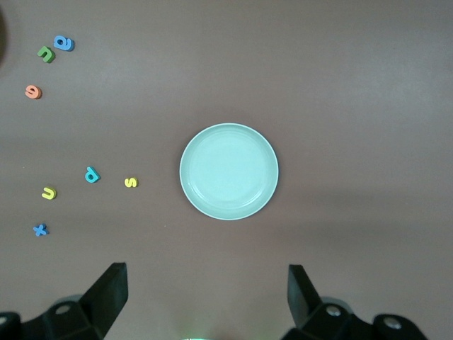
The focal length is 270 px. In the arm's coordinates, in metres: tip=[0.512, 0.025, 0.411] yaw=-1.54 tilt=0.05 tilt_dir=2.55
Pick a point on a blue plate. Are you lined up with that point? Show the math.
Blue plate: pixel (228, 166)
Going straight down, the gripper lands at: (227, 168)
Error right in the picture ≈ 0.004 m
Error up in the picture ≈ 0.004 m
Picture right, in the arm's axes = (cos(yaw), sin(yaw)) = (cos(-1.54), sin(-1.54)) = (0.031, -1.000)
Picture up, in the arm's axes = (-sin(yaw), cos(yaw)) = (1.000, 0.031)
Move = error right × picture right + error up × picture up = 0.004 × (0.031, -1.000) + 0.004 × (1.000, 0.031) = (0.004, -0.004) m
Target = tip + move = (0.512, 0.025) + (0.004, -0.004) = (0.516, 0.021) m
Length of the move = √(0.004² + (-0.004)²) = 0.006 m
Lined up (within 0.02 m)? 0.006 < 0.02, so yes
